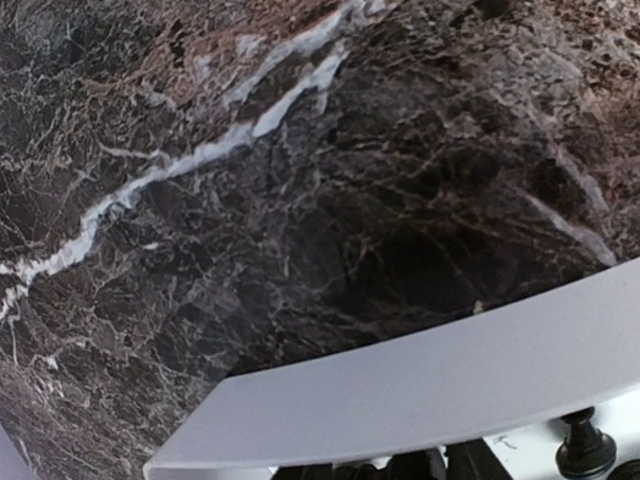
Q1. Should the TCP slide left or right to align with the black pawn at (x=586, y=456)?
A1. right

